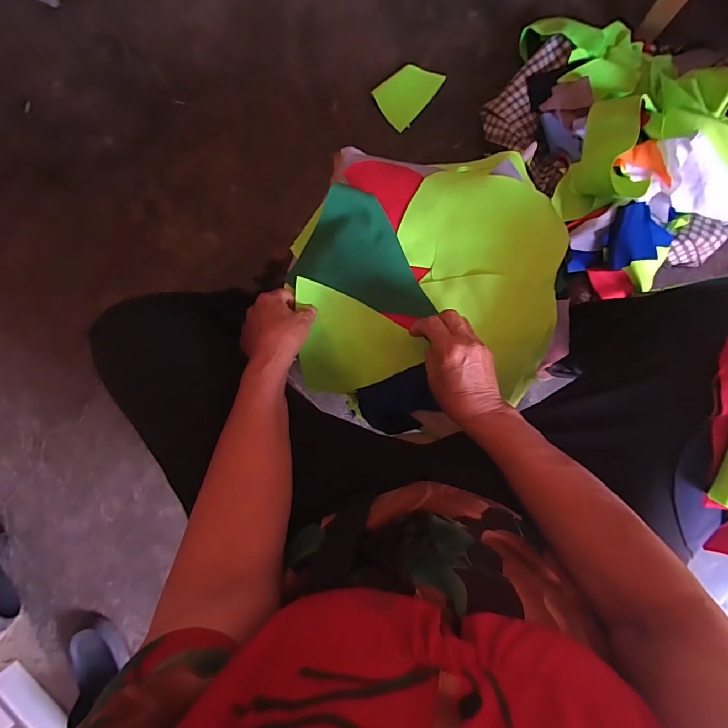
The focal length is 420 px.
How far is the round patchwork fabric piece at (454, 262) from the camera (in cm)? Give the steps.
Opposite edges: (430, 164), (430, 443)
Physical size ≈ 35.4 cm
Size in pixels = 443 − 164 = 279 px
Depth = focal length × physical size ÷ size in pixels = 420 × 35.4 ÷ 279 = 53.3 cm
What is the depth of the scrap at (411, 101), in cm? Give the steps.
Opposite edges: (444, 75), (396, 131)
Physical size ≈ 15.0 cm
Size in pixels = √((444 − 396)² + (131 − 75)²) = 74 px
Depth = focal length × physical size ÷ size in pixels = 420 × 15.0 ÷ 74 = 85.1 cm
